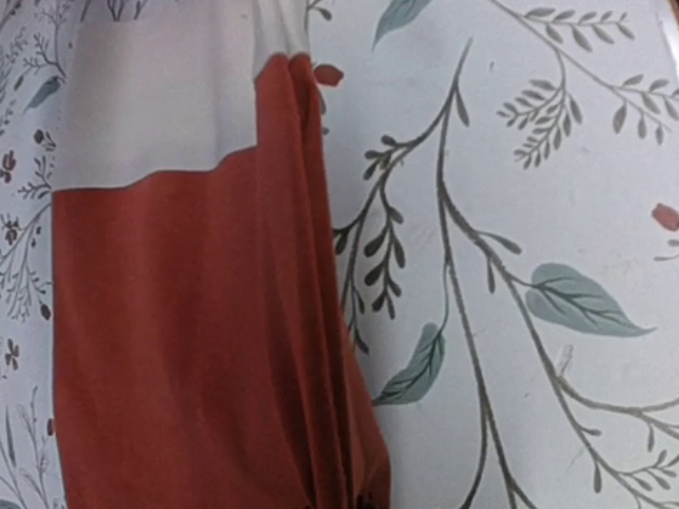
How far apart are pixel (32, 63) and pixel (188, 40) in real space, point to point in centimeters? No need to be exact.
about 12 cm
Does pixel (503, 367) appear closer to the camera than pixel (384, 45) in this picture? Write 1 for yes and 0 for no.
1
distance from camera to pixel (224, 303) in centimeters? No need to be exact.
about 13 cm
